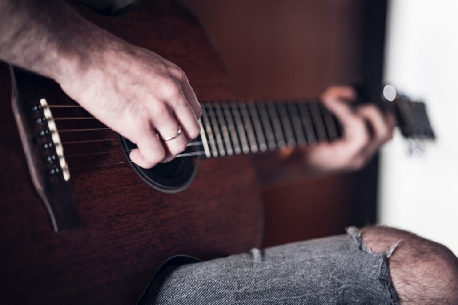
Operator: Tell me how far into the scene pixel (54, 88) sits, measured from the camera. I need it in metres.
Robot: 0.347
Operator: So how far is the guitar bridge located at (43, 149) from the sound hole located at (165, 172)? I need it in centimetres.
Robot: 11.7
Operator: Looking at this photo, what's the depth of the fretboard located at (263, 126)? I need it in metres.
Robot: 0.567
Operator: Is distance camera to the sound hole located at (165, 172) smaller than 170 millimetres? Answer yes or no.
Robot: no
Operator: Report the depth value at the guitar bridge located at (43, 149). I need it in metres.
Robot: 0.341
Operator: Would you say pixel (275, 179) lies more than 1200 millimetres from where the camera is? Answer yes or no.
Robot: no
